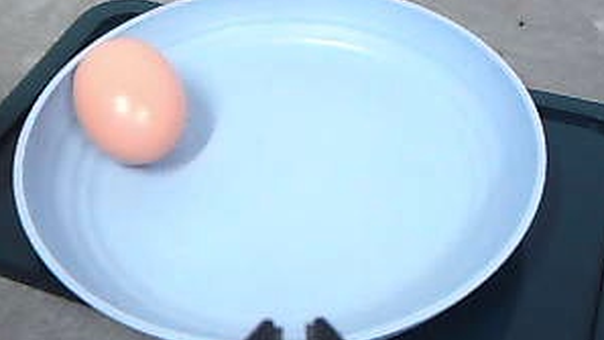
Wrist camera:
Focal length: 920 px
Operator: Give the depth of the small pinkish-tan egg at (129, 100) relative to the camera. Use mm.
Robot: It's 350 mm away.
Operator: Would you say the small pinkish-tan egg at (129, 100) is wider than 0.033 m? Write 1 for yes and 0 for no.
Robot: 1
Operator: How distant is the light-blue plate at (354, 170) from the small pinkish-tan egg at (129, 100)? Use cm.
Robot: The distance is about 9.4 cm.
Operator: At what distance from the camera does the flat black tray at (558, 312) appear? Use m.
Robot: It's about 0.325 m away.
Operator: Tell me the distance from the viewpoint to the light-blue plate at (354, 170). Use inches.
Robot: Looks like 14.6 in.
